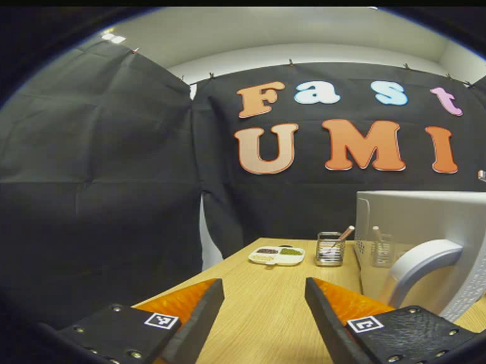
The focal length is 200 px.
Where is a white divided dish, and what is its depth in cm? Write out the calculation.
Location: (276, 255)
Opposite edges: (248, 255), (304, 255)
Size in the image = 304 - 248 = 56 px
Actual size: about 18.9 cm
Depth = focal length * actual size / size in the image = 200 * 18.9 / 56 = 67.5 cm
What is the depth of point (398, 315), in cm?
6.7
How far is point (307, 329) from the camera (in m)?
0.266
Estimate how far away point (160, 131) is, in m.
0.939
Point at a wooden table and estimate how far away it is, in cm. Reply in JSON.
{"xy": [263, 332], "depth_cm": 26.4}
